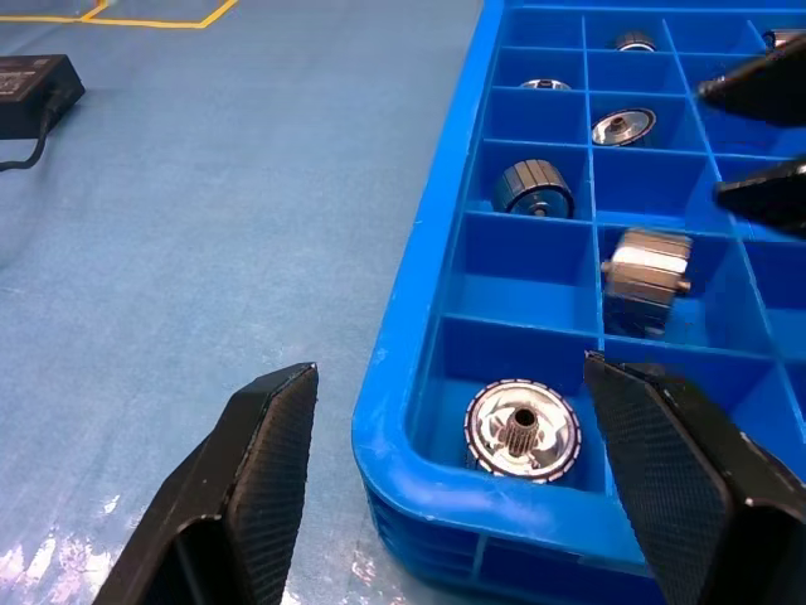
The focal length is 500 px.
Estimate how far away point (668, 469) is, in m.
0.07
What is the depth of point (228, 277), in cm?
25.4
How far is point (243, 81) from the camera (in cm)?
39.6
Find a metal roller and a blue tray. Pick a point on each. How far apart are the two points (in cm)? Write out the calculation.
Metal roller: at (530, 188), depth ≈ 21.9 cm
Blue tray: at (496, 296), depth ≈ 22.6 cm
Difference across the image ≈ 5.0 cm
Depth difference = 22.6 − 21.9 = 0.7 cm
Total distance = √(difference across the image² + depth difference²) = √(5.0² + 0.7²) = 5.0 cm
